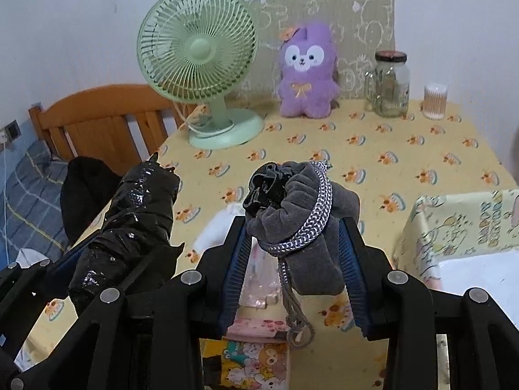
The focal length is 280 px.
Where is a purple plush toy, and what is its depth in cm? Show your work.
Location: (306, 79)
Opposite edges: (280, 72), (335, 68)
Apparent size = sqrt((335 - 280)**2 + (72 - 68)**2) = 55 px
Physical size ~ 12.5 cm
Distance = focal length * physical size / apparent size = 280 * 12.5 / 55 = 63.6 cm
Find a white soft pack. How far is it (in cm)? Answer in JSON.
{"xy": [217, 227], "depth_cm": 30.5}
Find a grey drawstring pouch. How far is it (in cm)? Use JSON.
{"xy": [304, 227], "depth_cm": 9.8}
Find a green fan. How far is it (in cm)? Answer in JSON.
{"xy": [201, 61], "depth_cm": 41.8}
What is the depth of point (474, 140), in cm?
47.3
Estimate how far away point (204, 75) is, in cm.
43.7
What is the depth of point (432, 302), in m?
0.06
